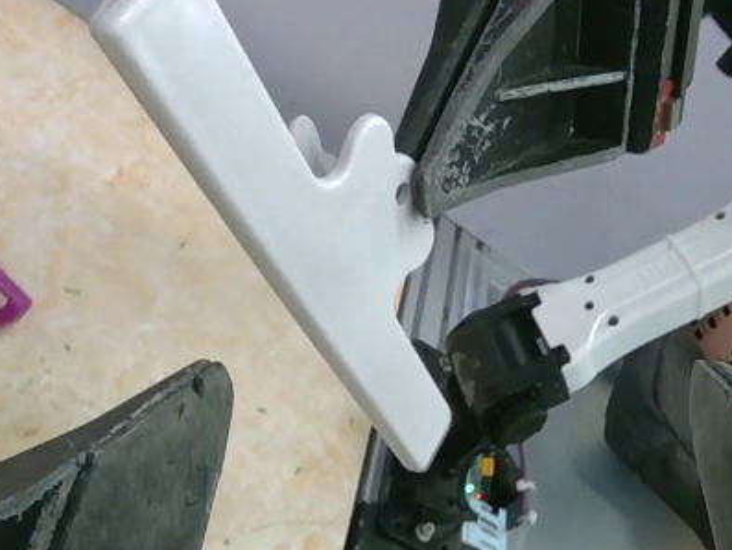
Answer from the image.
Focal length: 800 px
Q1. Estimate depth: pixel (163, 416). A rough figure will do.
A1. about 12 cm

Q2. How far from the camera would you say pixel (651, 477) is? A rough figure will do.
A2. about 75 cm

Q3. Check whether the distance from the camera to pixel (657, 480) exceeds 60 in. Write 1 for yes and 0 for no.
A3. 0

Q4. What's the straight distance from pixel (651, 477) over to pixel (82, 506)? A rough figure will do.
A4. about 75 cm

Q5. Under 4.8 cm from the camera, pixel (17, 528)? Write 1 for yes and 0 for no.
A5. 0

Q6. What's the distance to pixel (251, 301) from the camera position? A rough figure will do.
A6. about 63 cm

